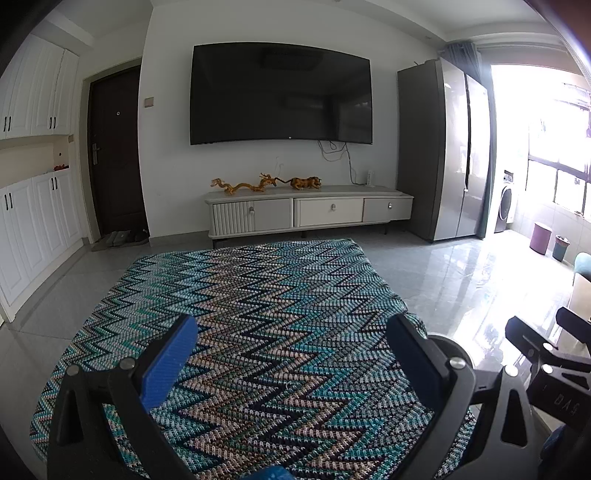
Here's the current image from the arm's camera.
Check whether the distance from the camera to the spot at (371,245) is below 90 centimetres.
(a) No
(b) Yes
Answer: a
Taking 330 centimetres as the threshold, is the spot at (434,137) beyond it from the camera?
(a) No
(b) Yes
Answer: a
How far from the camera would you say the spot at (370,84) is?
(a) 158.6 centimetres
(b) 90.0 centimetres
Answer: a
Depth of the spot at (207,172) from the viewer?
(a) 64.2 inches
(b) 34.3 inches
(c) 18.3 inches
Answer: a
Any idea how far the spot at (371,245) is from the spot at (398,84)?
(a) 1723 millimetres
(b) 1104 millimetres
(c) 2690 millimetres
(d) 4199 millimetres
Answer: a
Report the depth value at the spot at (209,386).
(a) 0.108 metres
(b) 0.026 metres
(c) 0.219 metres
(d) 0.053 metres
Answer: c
